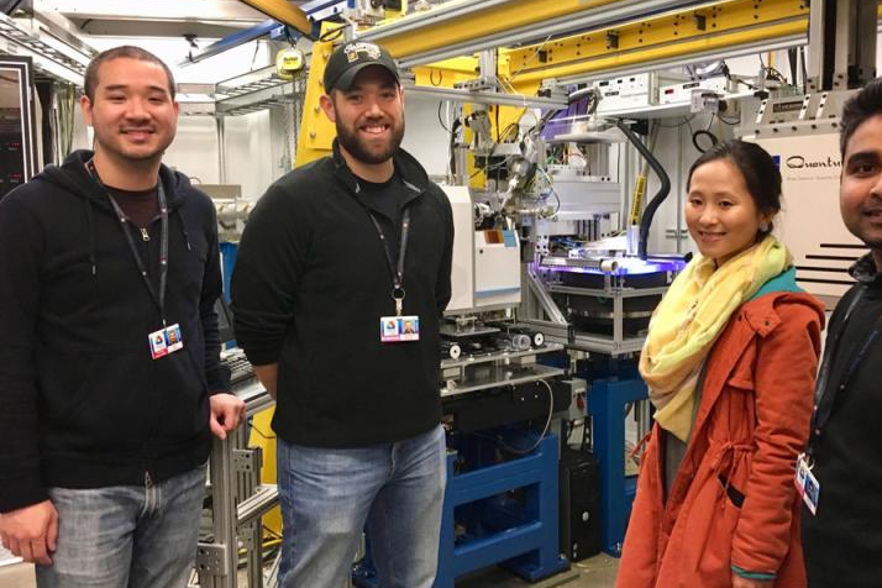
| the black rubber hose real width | 0.05 meters |
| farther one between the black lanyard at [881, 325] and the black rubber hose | the black rubber hose |
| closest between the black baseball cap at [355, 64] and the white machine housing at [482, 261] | the black baseball cap |
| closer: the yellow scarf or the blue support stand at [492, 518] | the yellow scarf |
